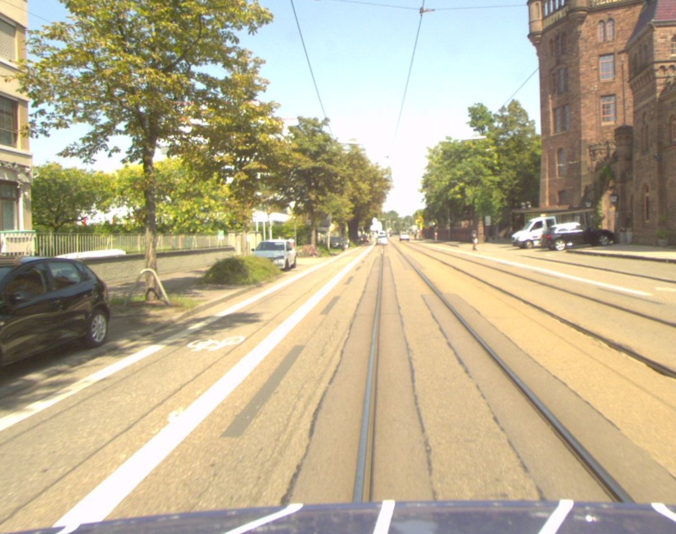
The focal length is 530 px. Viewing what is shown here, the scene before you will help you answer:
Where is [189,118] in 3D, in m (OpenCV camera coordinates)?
(-3.69, -3.82, 13.71)

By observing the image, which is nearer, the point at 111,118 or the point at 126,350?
the point at 126,350

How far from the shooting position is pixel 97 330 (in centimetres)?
862

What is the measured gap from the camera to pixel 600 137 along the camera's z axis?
41.0 meters

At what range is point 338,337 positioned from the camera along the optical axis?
857 cm

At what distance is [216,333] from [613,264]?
18.4 m

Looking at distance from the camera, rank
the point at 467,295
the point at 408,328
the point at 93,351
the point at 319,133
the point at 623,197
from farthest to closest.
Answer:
1. the point at 319,133
2. the point at 623,197
3. the point at 467,295
4. the point at 408,328
5. the point at 93,351

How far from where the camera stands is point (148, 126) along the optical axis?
39.7 feet

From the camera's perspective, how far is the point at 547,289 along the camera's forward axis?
46.2 feet

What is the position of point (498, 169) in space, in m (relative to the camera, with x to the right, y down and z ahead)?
(23.77, -14.24, 73.97)

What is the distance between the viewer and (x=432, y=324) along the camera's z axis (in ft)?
31.3

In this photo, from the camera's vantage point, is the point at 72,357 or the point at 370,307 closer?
the point at 72,357

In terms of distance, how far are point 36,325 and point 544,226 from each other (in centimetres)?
3691

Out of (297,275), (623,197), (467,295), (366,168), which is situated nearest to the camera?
(467,295)

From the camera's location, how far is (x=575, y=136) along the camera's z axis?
42.5 m

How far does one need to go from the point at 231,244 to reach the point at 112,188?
16.2 meters

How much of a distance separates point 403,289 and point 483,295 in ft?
9.47

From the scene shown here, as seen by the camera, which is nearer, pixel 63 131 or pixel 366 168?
pixel 63 131

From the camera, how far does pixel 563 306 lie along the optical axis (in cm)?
1095

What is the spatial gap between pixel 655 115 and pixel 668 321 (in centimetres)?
2238

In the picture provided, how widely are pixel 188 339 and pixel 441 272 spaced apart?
13.3 meters

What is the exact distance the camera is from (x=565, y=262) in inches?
958

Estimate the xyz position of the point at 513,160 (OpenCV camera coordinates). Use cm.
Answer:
(2626, -1579, 7457)
